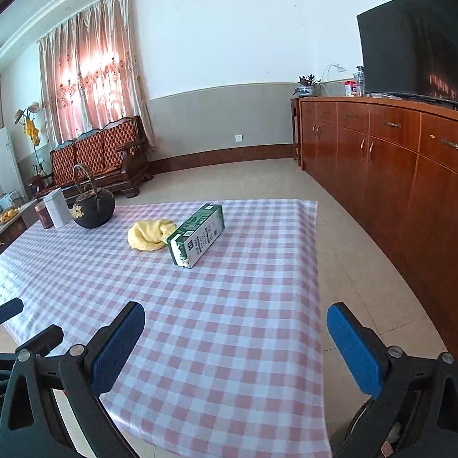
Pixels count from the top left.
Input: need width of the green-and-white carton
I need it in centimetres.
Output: 6.3 cm
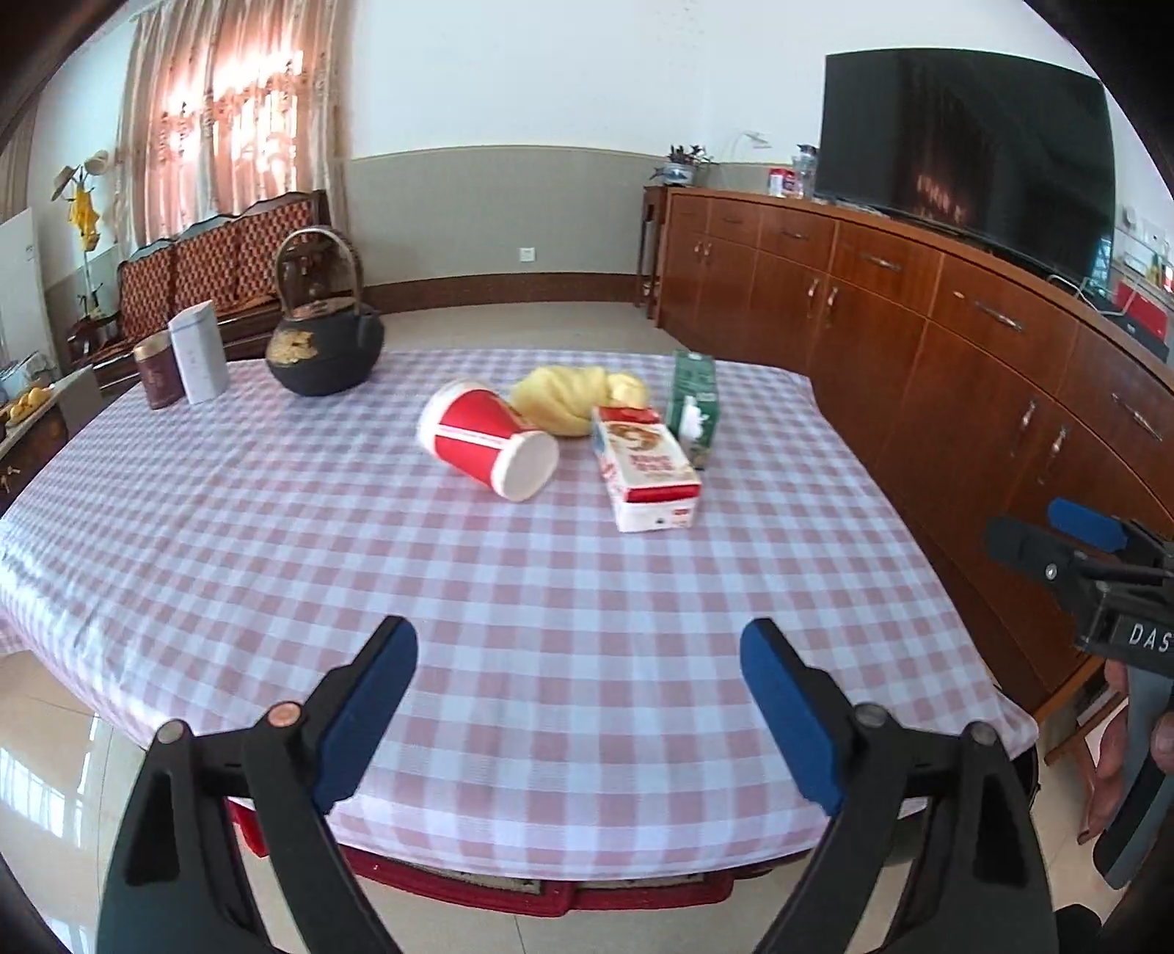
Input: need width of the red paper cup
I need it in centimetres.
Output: 5.3 cm
